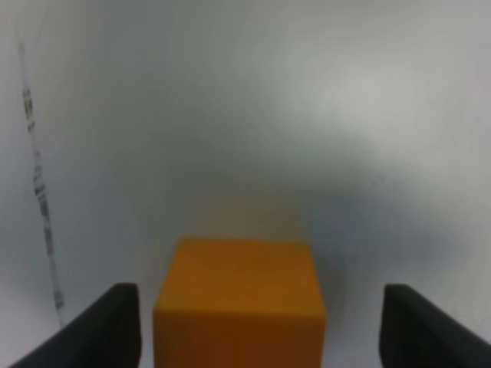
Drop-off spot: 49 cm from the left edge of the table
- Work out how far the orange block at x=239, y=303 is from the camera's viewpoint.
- 0.102 metres
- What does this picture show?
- It shows a blurry close-up of an orange block-like object between two dark gripper fingers over a plain grey surface.
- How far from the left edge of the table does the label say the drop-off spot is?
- The label says it is 49 cm from the left edge of the table.
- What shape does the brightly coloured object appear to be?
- Roughly rectangular, like a block
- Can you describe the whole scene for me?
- An orange, block-like object sits at the bottom of the view, between two dark gripper fingertips. Behind it is a smooth, pale grey surface with a soft shadow and a thin, broken dark line running down the left side. The image is rather blurry.
